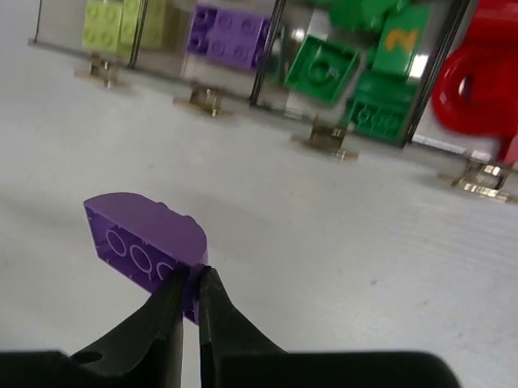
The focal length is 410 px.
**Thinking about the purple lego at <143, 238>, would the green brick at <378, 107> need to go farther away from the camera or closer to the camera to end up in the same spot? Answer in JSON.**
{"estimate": "closer"}

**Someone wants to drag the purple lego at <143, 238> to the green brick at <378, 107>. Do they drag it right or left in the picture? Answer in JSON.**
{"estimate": "right"}

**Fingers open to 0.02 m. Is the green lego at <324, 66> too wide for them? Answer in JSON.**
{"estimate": true}

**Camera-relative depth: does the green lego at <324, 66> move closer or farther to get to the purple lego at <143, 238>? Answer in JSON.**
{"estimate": "closer"}

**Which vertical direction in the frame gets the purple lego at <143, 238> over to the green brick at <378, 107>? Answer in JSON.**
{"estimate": "up"}

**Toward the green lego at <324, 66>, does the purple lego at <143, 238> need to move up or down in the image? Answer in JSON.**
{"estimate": "up"}

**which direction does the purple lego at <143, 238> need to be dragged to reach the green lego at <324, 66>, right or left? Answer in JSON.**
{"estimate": "right"}

